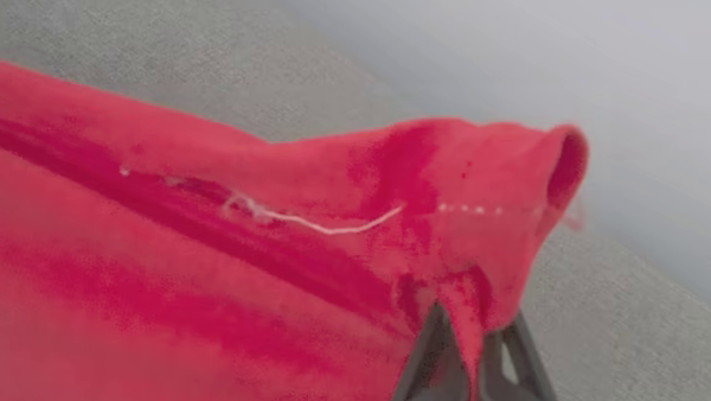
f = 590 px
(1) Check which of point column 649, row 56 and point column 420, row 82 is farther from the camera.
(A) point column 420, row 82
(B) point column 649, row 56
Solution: A
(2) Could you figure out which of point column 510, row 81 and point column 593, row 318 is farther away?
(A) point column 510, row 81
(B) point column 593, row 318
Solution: A
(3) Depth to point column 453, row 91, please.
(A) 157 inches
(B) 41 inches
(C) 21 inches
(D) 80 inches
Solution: C
